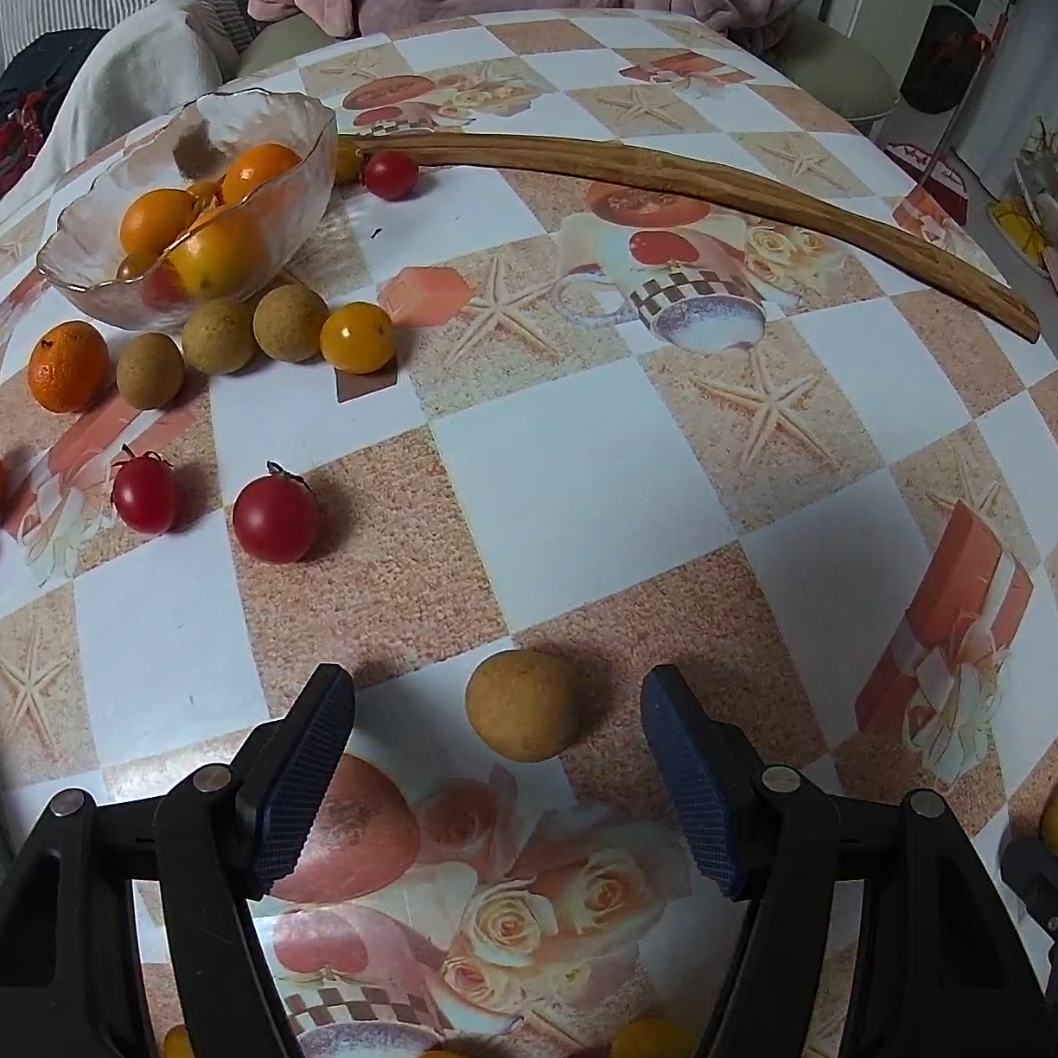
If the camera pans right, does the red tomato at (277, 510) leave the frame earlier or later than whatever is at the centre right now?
earlier
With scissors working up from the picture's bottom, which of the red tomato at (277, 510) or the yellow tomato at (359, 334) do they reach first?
the red tomato
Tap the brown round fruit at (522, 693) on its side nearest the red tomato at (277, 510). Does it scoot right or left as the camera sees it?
right
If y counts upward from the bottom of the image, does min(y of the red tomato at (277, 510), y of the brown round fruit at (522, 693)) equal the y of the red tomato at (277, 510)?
no
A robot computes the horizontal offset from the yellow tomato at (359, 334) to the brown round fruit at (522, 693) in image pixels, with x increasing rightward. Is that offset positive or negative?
positive
